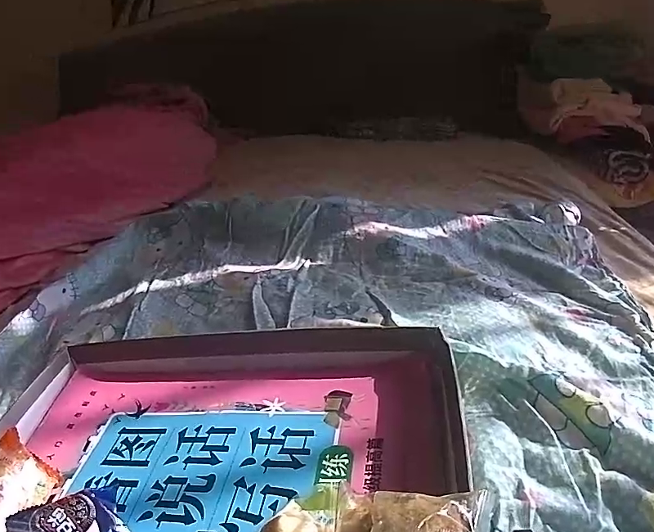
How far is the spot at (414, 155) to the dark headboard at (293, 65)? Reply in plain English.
About 0.92 m apart.
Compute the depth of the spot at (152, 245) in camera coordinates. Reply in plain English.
Roughly 0.69 m from the viewpoint.
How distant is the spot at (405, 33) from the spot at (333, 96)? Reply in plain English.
roughly 0.40 m
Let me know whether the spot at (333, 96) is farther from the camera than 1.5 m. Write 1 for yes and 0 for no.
1
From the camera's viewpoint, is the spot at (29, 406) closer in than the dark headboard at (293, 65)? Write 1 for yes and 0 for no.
1
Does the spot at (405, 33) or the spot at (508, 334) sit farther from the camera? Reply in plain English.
The spot at (405, 33) is the farther one.
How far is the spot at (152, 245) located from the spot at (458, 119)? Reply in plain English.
~1.51 m
